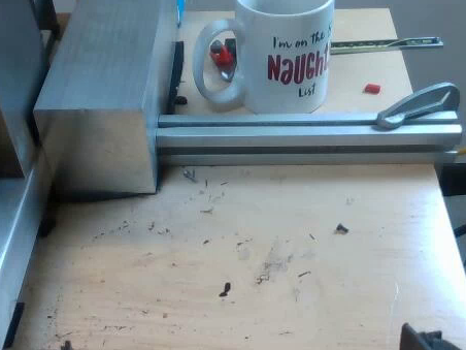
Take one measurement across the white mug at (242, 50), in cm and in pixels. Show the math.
True size ≈ 11.2 cm
Endpoints: (194, 50), (329, 50)
Size in the image = 329 - 194 = 135 px
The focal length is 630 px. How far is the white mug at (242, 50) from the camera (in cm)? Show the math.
Depth = focal length × true size / size in the image = 630 × 11.2 / 135 = 52.3 cm
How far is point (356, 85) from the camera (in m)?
0.59
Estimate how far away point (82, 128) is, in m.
0.45
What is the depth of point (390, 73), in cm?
60.2
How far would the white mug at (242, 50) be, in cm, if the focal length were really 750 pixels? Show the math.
Depth = focal length × true size / size in the image = 750 × 11.2 / 135 = 62.2 cm
